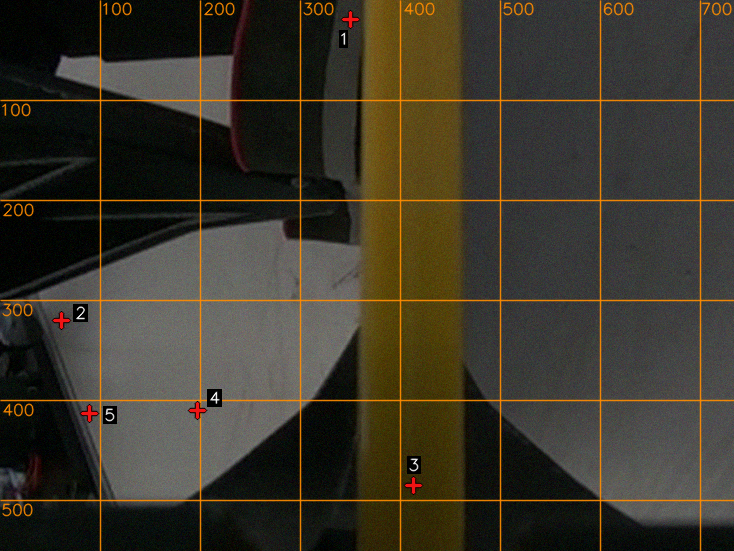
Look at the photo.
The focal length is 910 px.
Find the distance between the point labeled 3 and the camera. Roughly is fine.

~7 centimetres

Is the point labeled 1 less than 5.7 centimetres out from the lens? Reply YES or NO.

NO

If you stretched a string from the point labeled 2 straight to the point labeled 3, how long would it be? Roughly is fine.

~62 centimetres

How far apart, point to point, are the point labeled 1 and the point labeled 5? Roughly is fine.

~52 centimetres

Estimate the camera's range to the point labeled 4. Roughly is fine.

~46 centimetres

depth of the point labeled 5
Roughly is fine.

~59 centimetres

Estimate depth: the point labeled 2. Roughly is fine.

~65 centimetres

